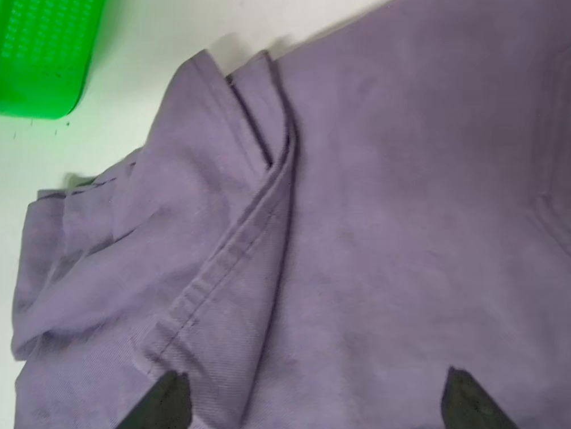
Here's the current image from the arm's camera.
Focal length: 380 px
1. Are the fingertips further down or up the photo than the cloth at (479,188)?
down
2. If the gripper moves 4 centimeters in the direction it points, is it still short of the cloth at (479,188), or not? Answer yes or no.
yes
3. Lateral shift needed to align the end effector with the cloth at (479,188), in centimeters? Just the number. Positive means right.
8.4
